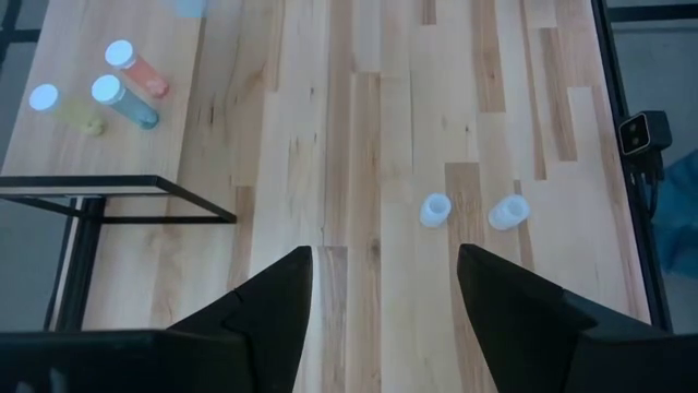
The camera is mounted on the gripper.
(1) How far does the hand have to reach forward to get level with the pale blue bottle, in inches? Digits only.
Solution: 9.0
(2) Sideways and up-down adjustment to point the claw at the pale blue bottle, in inches?
Solution: 8.9 left, 1.5 up
